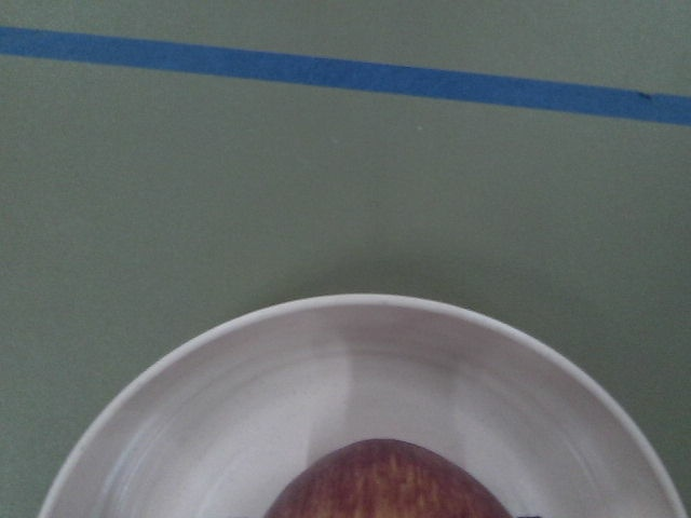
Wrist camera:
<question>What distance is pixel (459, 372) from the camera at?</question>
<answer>In this image, the depth of pixel (459, 372) is roughly 16.0 cm.</answer>
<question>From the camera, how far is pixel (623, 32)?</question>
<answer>Looking through the camera, pixel (623, 32) is about 17.2 cm away.</answer>
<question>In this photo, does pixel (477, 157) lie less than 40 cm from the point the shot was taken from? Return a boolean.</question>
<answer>true</answer>
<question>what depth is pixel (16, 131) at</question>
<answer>Measured from the camera, pixel (16, 131) is 17.7 cm away.</answer>
